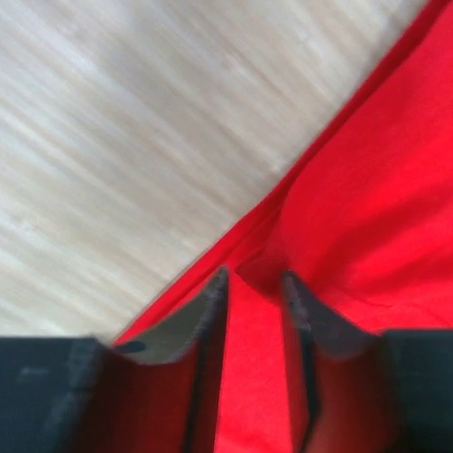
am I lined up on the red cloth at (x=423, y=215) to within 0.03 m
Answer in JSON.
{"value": false}
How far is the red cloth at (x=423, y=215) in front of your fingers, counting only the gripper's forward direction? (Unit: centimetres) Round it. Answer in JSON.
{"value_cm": 3}
